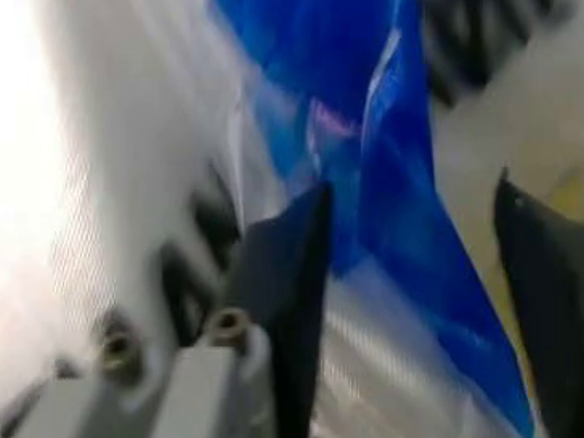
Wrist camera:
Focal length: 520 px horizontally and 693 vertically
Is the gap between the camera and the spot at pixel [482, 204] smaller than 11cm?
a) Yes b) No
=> b
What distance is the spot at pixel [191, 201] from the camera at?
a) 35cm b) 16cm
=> b
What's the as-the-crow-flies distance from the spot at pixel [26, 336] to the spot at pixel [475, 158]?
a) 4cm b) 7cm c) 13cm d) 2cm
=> c
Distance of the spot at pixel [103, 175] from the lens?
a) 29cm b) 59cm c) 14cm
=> c
